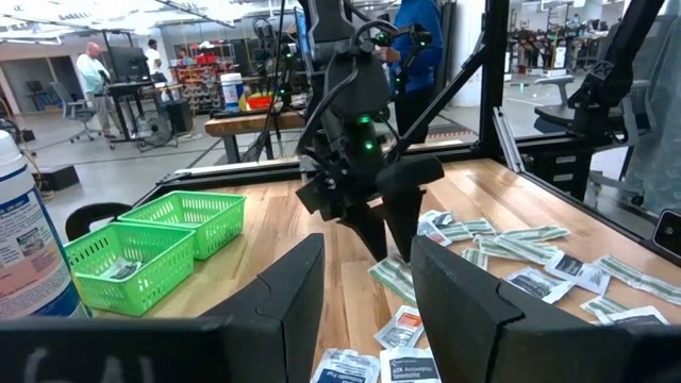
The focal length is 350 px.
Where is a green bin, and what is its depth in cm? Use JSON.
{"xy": [187, 216], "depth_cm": 58.5}
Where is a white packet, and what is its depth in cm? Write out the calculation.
Location: (400, 333)
Opposite edges: (390, 319), (415, 342)
Span in the image = √((415 − 390)² + (342 − 319)²) = 34 px
True span ≈ 3.2 cm
Distance from the camera = focal length × true span ÷ span in the image = 350 × 3.2 ÷ 34 = 32.9 cm
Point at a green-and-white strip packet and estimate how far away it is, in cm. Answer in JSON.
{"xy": [391, 271], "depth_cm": 41.1}
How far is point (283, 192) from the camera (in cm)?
70.2
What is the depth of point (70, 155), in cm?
483.9
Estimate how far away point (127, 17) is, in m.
4.294
